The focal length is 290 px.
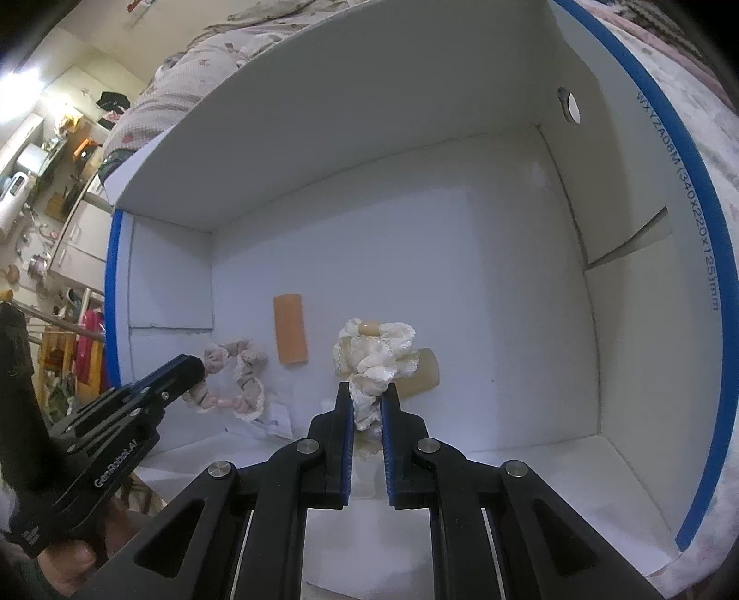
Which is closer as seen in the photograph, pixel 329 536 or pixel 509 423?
pixel 329 536

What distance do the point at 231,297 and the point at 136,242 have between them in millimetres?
110

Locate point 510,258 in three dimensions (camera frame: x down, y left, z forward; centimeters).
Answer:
(-3.7, -8.6, 15.2)

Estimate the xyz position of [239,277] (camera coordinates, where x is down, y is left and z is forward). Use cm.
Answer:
(-4.0, 11.9, 24.4)

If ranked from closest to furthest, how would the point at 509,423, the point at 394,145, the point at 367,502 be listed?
1. the point at 367,502
2. the point at 509,423
3. the point at 394,145

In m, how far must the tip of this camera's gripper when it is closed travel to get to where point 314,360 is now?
0.086

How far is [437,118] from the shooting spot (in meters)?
0.144

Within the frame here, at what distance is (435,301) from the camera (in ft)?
0.562

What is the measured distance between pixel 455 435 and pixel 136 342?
252mm

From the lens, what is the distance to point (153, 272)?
19.9cm

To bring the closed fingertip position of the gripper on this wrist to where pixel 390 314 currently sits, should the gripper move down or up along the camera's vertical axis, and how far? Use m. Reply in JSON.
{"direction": "up", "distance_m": 0.040}

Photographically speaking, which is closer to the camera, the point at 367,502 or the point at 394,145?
the point at 367,502

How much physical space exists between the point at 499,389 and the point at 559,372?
0.040 m

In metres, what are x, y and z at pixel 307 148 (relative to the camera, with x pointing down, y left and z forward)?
(-0.119, 0.041, 0.167)

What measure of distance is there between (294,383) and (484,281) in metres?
0.155

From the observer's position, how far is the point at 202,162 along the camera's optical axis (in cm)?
15.3

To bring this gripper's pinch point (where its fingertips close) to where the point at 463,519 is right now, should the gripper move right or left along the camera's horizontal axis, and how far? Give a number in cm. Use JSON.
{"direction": "right", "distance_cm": 2.0}

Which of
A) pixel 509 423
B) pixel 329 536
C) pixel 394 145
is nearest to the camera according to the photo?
pixel 329 536

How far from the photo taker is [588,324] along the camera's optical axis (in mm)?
132

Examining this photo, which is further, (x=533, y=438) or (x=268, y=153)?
(x=268, y=153)

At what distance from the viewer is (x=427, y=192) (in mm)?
174

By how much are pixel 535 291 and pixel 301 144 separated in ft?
0.580

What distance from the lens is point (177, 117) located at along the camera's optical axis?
0.364m

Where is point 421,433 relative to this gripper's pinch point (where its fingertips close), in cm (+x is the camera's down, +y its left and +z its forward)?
(0.1, -1.7, -4.1)

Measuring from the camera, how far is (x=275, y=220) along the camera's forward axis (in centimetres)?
22.7

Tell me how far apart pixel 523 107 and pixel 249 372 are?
275 millimetres

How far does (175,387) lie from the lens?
0.462ft
